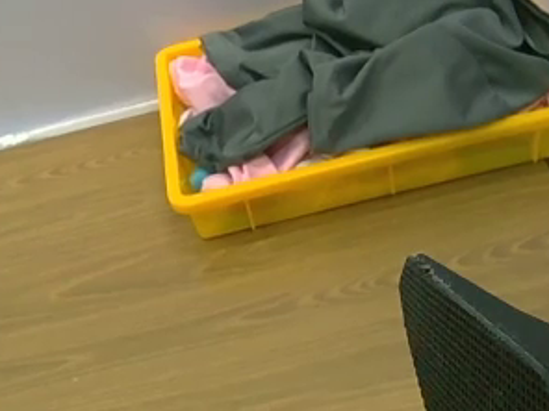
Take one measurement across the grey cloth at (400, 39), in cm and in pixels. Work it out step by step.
Real size ≈ 28.4 cm
Endpoints: (221, 75), (543, 11)
Size in pixels = √((543 - 221)² + (75 - 11)²) = 328 px
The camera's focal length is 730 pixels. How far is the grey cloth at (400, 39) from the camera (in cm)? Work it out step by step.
Distance from the camera = focal length · real size / size in pixels = 730 · 28.4 / 328 = 63.2 cm
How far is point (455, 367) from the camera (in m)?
0.116
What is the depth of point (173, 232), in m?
0.669
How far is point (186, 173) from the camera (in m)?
0.648
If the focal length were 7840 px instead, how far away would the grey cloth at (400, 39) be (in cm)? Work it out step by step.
Distance from the camera = focal length · real size / size in pixels = 7840 · 28.4 / 328 = 678.8 cm
